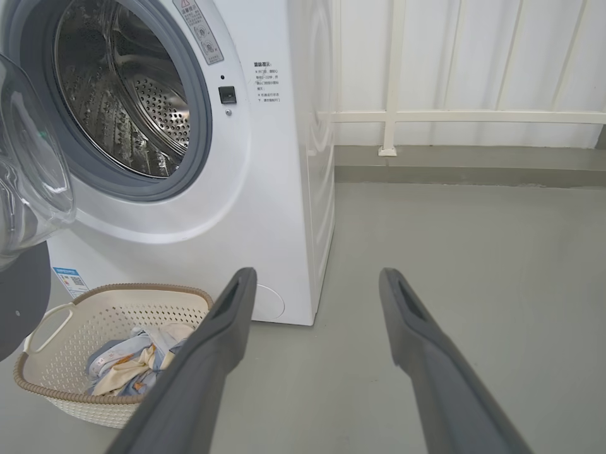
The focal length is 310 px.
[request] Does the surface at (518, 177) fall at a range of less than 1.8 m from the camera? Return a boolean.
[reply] true
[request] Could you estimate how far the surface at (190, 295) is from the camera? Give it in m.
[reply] around 0.573 m
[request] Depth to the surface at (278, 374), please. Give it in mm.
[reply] around 563 mm
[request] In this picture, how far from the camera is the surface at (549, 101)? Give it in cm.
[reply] around 102.8 cm
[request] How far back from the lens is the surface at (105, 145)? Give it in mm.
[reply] around 595 mm
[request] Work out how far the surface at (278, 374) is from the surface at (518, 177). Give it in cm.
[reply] around 101.2 cm
